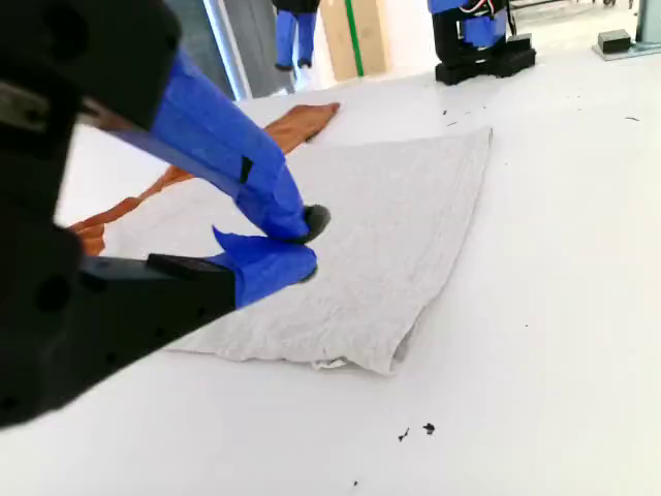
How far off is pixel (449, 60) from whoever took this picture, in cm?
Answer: ~69.0 centimetres
